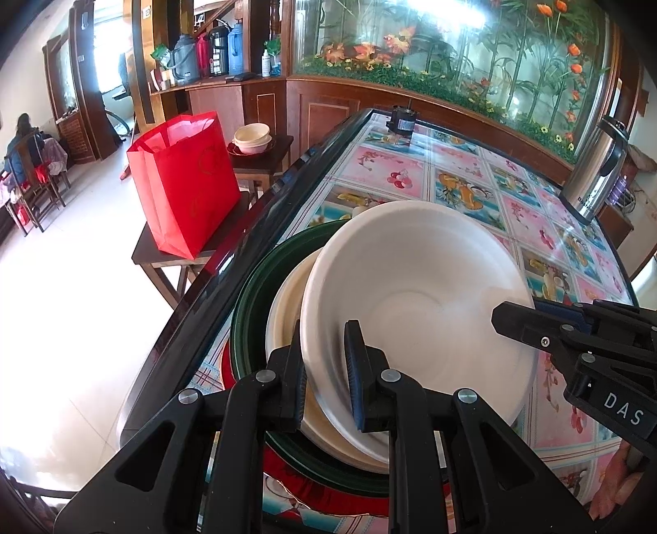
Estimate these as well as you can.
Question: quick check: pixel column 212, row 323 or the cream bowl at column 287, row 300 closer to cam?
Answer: cream bowl at column 287, row 300

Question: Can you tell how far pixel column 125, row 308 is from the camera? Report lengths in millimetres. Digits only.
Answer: 931

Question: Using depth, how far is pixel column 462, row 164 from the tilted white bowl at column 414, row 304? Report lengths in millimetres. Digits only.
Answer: 436

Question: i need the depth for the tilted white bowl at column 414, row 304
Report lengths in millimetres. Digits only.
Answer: 148

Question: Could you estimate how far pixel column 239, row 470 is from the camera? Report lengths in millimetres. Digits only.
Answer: 41

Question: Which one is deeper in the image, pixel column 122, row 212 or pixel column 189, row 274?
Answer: pixel column 122, row 212

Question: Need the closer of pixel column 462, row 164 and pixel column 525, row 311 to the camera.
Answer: pixel column 525, row 311

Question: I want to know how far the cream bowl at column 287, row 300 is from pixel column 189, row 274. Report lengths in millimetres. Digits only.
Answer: 1021

